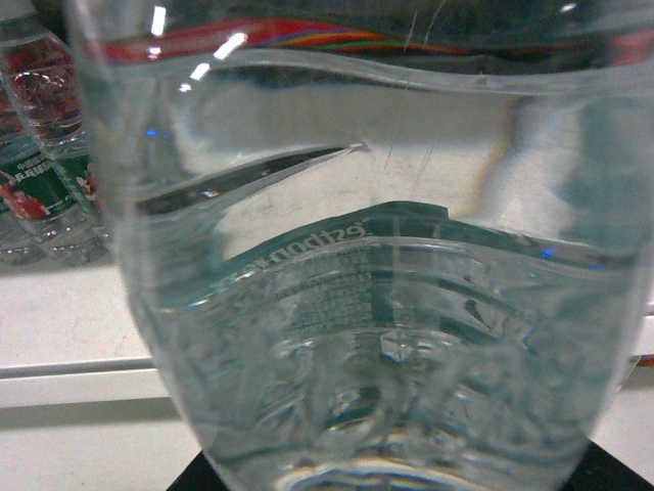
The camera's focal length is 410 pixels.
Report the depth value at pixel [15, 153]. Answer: 0.312 meters.
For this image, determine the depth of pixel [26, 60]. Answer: 0.276 meters.
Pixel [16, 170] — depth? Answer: 0.318 meters.
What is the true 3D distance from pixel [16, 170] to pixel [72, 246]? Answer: 0.083 meters.
